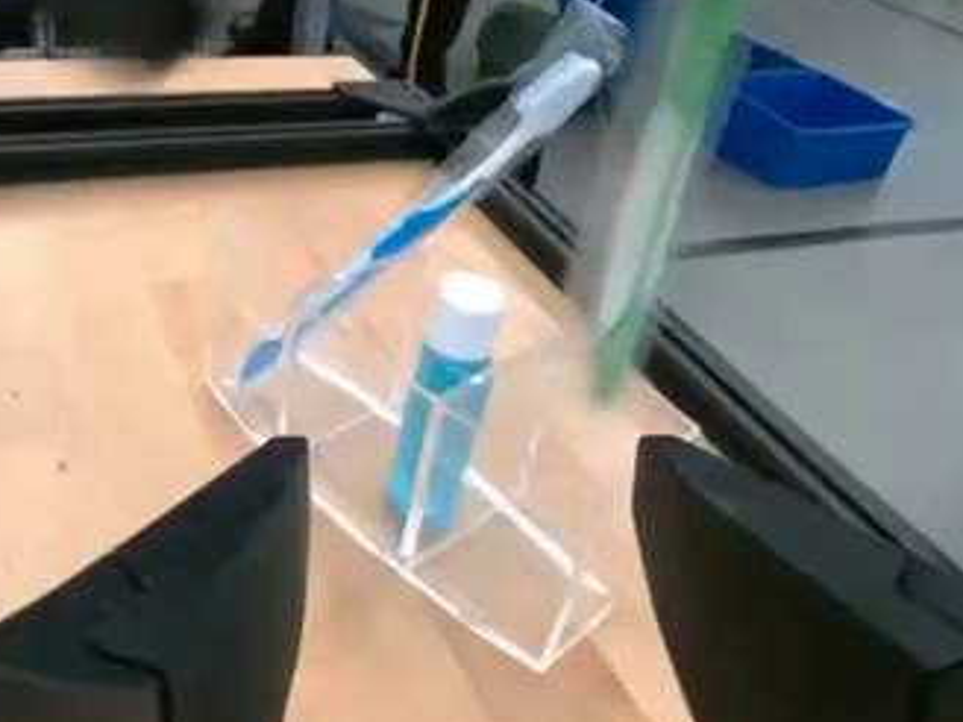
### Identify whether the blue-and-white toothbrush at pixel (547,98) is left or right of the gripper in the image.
right

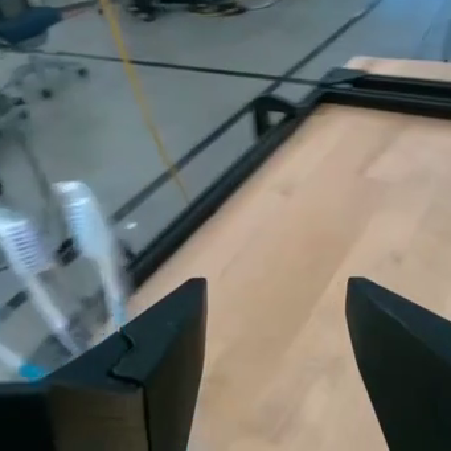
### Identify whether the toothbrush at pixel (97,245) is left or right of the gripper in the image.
left

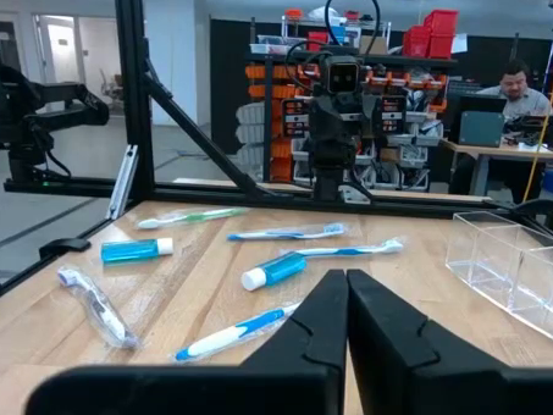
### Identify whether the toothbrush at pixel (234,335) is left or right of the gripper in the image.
left

